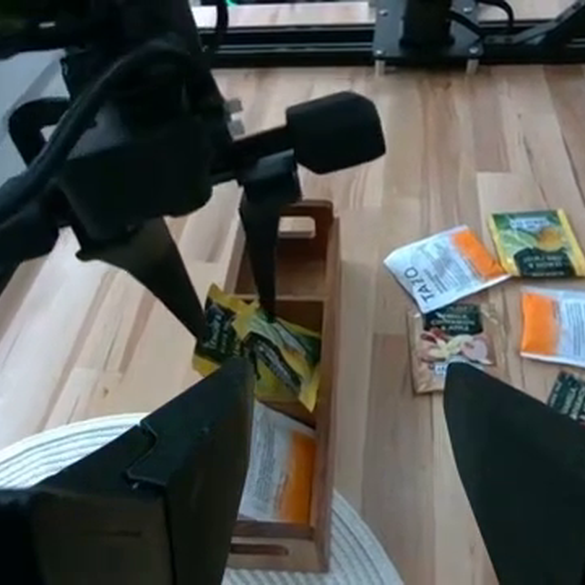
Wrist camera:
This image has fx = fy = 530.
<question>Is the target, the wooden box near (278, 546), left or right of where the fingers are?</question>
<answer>left</answer>
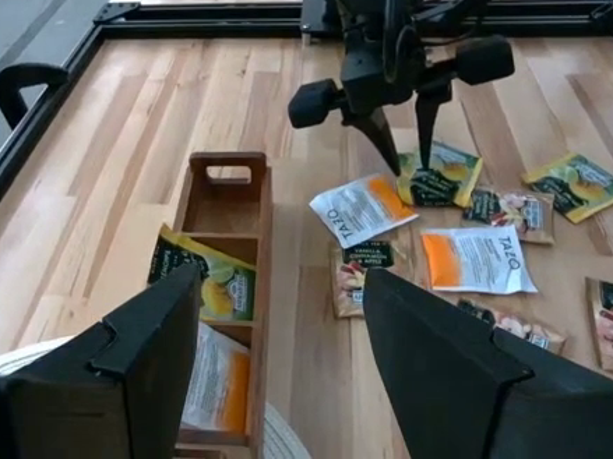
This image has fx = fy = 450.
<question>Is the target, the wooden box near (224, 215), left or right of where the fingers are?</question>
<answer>left</answer>
